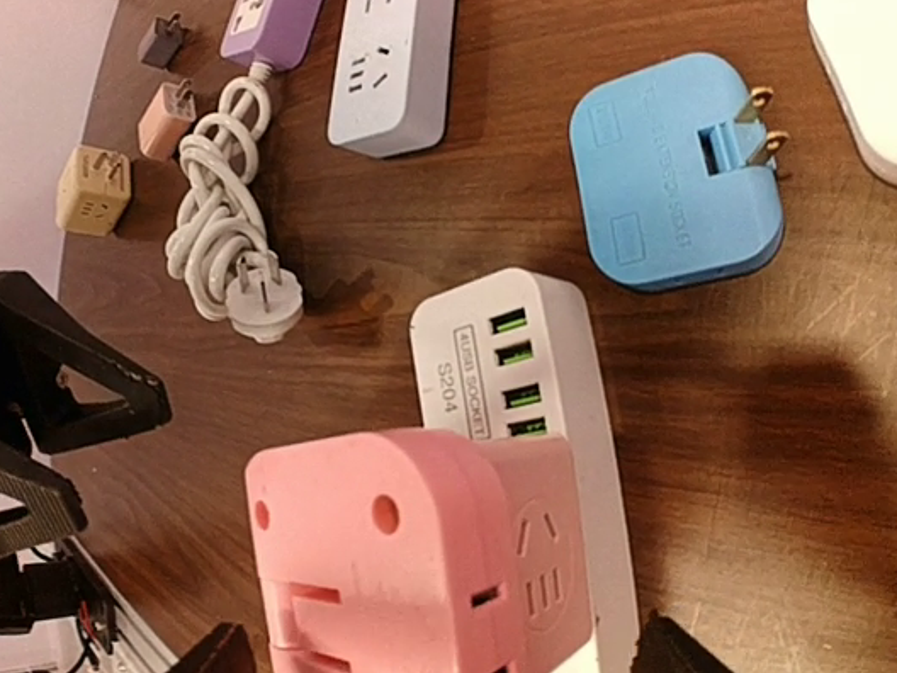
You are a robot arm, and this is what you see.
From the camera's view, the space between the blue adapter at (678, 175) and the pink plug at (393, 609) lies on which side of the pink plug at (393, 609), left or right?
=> right
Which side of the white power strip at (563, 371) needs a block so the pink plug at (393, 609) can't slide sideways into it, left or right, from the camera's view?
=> left
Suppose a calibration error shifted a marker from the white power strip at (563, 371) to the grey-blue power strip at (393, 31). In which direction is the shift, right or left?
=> left
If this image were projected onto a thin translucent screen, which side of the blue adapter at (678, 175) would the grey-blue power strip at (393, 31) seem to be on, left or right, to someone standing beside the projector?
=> left
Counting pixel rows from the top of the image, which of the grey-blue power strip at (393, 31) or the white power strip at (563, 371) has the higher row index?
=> the white power strip
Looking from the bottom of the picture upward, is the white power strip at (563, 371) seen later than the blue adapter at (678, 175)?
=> no
